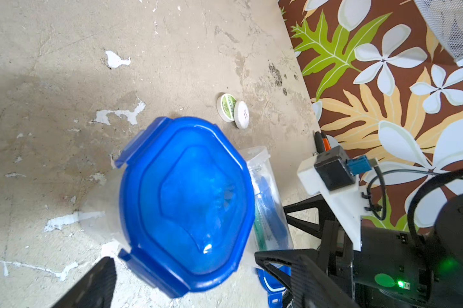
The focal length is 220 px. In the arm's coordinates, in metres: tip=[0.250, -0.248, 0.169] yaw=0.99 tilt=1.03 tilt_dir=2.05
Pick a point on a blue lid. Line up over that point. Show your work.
Blue lid: at (187, 203)
Going straight down, the gripper lands at: (194, 267)
Error right in the image ≈ -0.005 m
Error up in the image ≈ 0.027 m
Image right, in the arm's axes = (cos(yaw), sin(yaw)) = (cos(0.99), sin(0.99)) = (0.549, 0.836)
Image up, in the arm's axes = (-sin(yaw), cos(yaw)) = (-0.836, 0.549)
Move = error right · image right + error up · image up = -0.005 · (0.549, 0.836) + 0.027 · (-0.836, 0.549) = (-0.025, 0.011) m
Goal = tip + move = (0.250, -0.248) + (-0.025, 0.011) = (0.225, -0.237) m
Length of the move = √((-0.025)² + 0.011²) = 0.027 m
Lined up before the move (within 0.02 m)? 0.027 ≥ 0.02, so no
